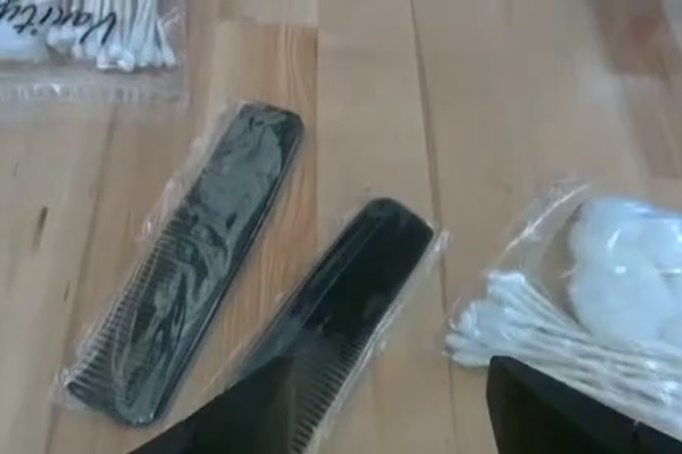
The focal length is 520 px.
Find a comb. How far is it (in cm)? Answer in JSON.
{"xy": [126, 375], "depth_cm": 15.5}
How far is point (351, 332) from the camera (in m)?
0.17
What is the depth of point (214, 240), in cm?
17.7
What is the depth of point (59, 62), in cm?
19.8
